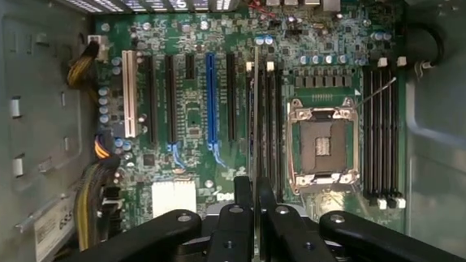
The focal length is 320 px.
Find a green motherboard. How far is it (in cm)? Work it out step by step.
Pixel: (222, 81)
Edge pixels: (100, 114), (402, 109)
Size in pixels = sqrt((402 - 100)^2 + (114 - 109)^2) = 302 px
Physical size ≈ 31.7 cm
Depth = focal length * physical size / size in pixels = 320 * 31.7 / 302 = 33.6 cm
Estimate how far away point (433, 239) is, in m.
0.300
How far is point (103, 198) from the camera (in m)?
0.326
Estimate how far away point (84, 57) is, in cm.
25.9
